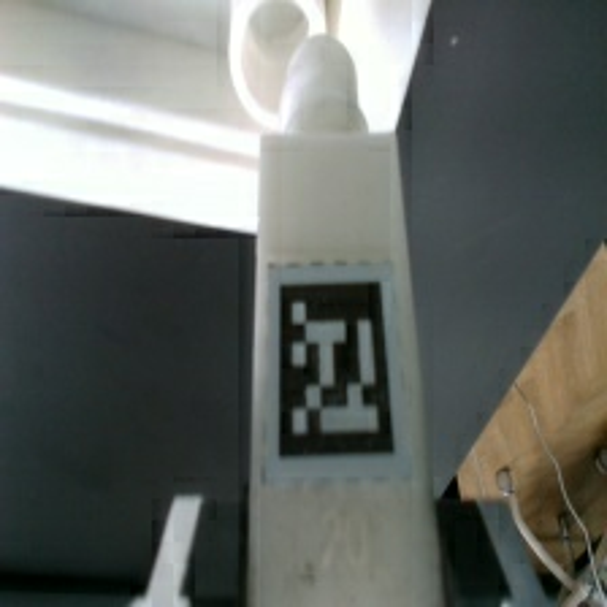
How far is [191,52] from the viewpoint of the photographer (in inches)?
6.55

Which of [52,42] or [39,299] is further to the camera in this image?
[39,299]

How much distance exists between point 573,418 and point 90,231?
7.220ft

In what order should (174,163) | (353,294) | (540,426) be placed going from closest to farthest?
(353,294) → (174,163) → (540,426)

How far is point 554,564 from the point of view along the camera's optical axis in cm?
198.8

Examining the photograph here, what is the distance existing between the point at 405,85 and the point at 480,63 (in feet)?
0.18

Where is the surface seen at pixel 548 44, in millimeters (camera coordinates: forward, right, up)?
(183, 103, 61)

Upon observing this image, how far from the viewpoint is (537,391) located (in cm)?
182.8

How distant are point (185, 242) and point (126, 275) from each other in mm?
36

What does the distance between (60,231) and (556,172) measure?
24.8 cm

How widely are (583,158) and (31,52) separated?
0.795ft

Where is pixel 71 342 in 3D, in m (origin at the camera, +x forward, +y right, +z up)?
(0.252, -0.138, -0.015)

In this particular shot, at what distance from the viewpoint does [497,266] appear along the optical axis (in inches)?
9.68

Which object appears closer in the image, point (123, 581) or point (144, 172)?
point (144, 172)

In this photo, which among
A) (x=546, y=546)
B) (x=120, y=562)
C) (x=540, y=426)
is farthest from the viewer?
(x=546, y=546)

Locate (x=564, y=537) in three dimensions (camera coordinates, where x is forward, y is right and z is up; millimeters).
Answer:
(2336, 1400, -733)

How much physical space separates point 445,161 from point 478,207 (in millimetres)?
29

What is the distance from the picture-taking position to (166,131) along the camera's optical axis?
155 mm

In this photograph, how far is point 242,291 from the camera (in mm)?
241

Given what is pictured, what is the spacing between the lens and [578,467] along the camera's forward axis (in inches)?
85.60

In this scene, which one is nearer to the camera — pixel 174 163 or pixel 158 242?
pixel 174 163

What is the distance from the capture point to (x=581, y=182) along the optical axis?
22.1 centimetres

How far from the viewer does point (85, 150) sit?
0.16 m
